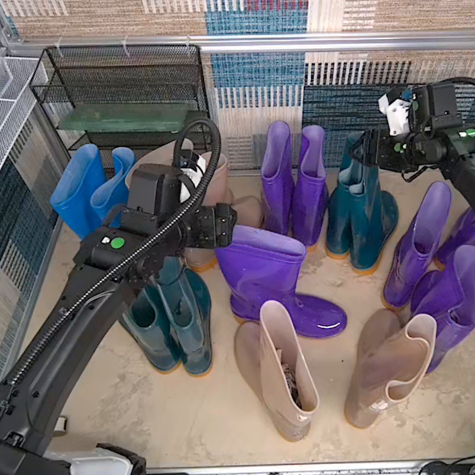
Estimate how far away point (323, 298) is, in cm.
98.7
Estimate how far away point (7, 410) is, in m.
0.41
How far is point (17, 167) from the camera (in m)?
1.02
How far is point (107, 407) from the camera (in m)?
0.85
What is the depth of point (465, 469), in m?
0.77
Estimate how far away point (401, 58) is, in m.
1.02
